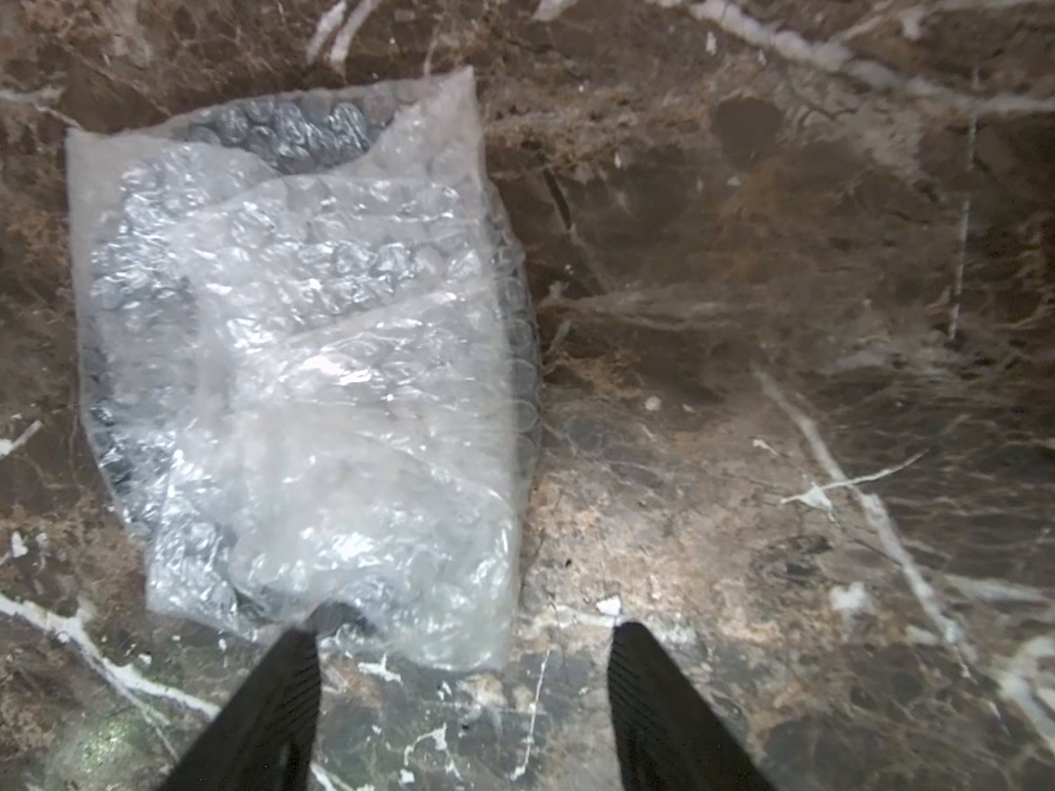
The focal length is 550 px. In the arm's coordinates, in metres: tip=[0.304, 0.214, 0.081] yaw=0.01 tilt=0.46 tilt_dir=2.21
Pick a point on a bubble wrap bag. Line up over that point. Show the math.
Bubble wrap bag: at (306, 317)
Where the gripper would land: (515, 542)
Error right in the picture ~ -0.059 m
Error up in the picture ~ 0.052 m
Picture right, in the arm's axes = (cos(yaw), sin(yaw)) = (cos(0.01), sin(0.01)) = (1.000, 0.010)
Picture up, in the arm's axes = (-sin(yaw), cos(yaw)) = (-0.010, 1.000)
Move = error right * picture right + error up * picture up = -0.059 * (1.000, 0.010) + 0.052 * (-0.010, 1.000) = (-0.060, 0.051) m
Goal = tip + move = (0.304, 0.214) + (-0.060, 0.051) = (0.244, 0.265) m
Length of the move = sqrt((-0.060)**2 + 0.051**2) = 0.079 m
Lined up before moving (within 0.02 m)? 0.079 >= 0.02, so no
